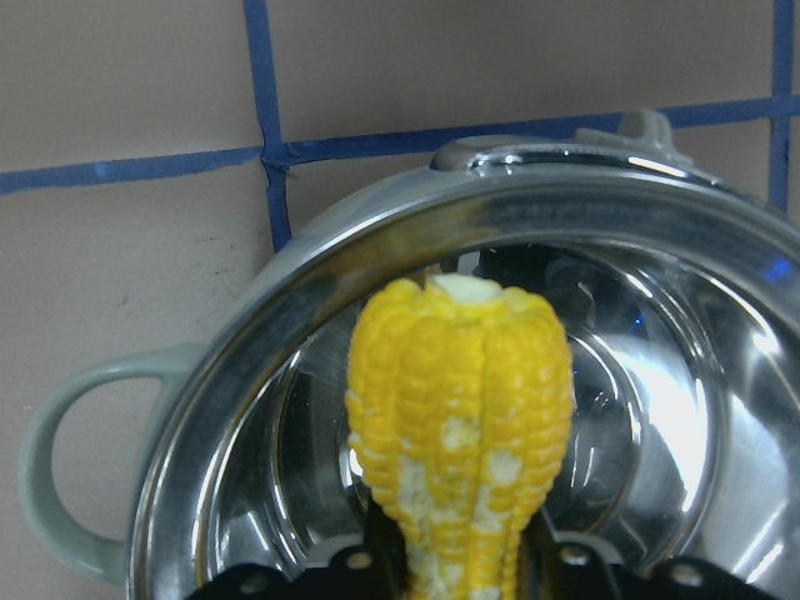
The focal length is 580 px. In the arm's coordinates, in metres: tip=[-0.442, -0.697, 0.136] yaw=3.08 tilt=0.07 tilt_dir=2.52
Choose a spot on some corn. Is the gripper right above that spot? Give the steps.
Corn: at (459, 396)
Spot straight below the gripper: (414, 378)
Offset right in the image ~ -0.003 m
Offset up in the image ~ 0.047 m (measured in the arm's xy plane; from this camera angle, the point appears below the landing spot)
Image right, in the arm's axes = (cos(yaw), sin(yaw)) = (cos(3.08), sin(3.08)) = (-0.998, 0.062)
Image up, in the arm's axes = (-sin(yaw), cos(yaw)) = (-0.062, -0.998)
Move = offset right * image right + offset up * image up = -0.003 * (-0.998, 0.062) + 0.047 * (-0.062, -0.998) = (0.000, -0.047) m
Target = tip + move = (-0.442, -0.697) + (0.000, -0.047) = (-0.442, -0.744) m
Distance to move = sqrt(0.000**2 + (-0.047)**2) = 0.047 m
Lined up (within 0.02 m)? 0.047 >= 0.02, so no
